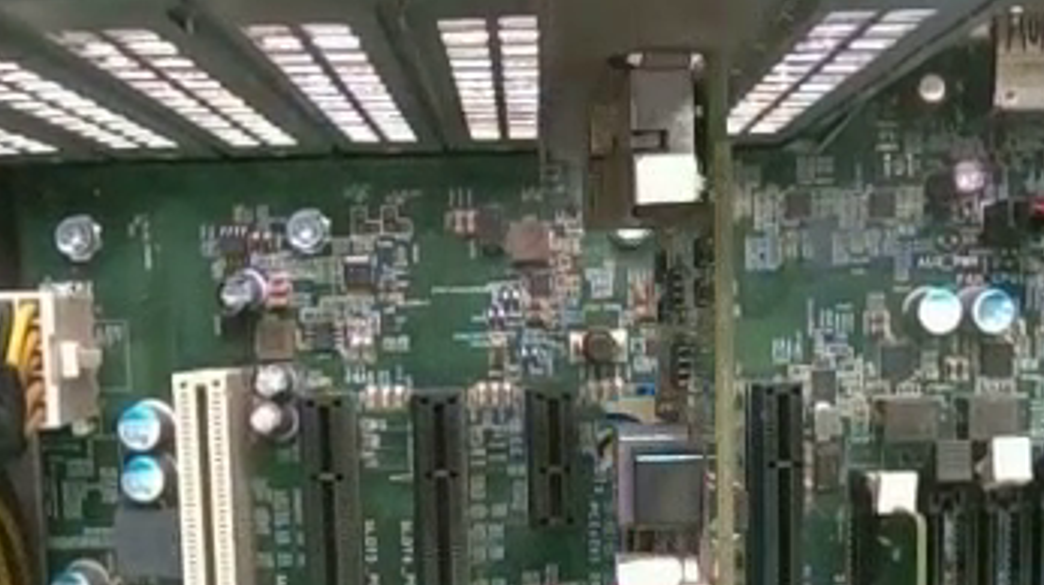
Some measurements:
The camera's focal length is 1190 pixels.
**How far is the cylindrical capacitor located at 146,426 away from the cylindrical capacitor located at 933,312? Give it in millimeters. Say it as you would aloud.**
One hundred forty-two millimetres.

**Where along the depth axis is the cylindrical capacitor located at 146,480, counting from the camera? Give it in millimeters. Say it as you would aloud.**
Two hundred twelve millimetres.

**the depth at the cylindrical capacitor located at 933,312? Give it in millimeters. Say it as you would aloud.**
Two hundred thirteen millimetres.

